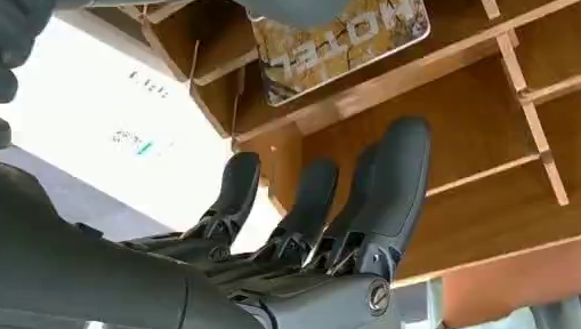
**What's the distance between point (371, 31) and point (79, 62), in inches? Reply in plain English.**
The 3D distance between point (371, 31) and point (79, 62) comes to 7 inches.

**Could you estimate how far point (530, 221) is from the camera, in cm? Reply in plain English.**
From the viewpoint of this photo, point (530, 221) is 18 centimeters away.

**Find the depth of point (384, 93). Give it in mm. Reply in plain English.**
Point (384, 93) lies at roughly 213 millimeters from the camera.

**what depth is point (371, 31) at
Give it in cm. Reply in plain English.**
From where the picture was taken, point (371, 31) is about 14 centimeters away.

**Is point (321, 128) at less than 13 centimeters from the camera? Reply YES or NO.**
NO

